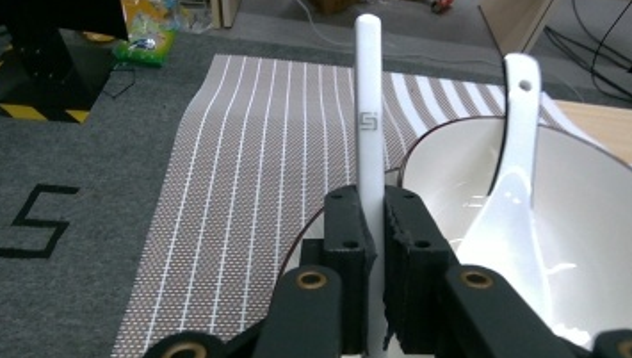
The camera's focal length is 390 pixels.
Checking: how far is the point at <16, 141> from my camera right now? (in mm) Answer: 1057mm
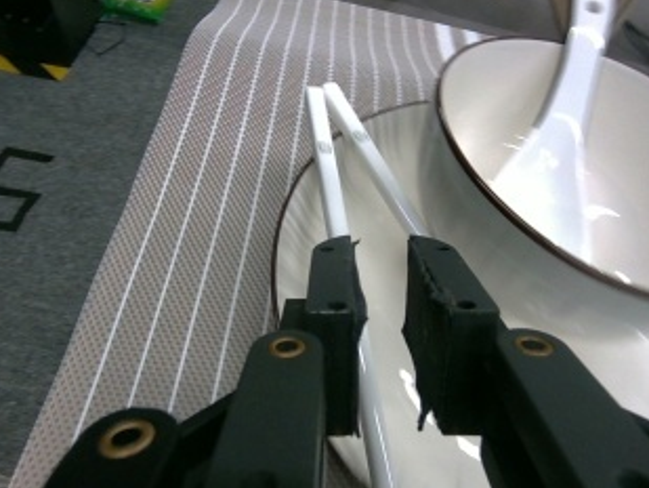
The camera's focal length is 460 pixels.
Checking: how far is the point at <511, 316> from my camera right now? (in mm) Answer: 124mm
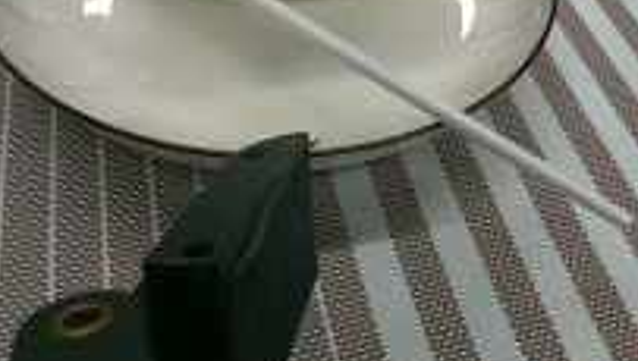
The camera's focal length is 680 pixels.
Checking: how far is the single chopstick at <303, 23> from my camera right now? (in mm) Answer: 195mm
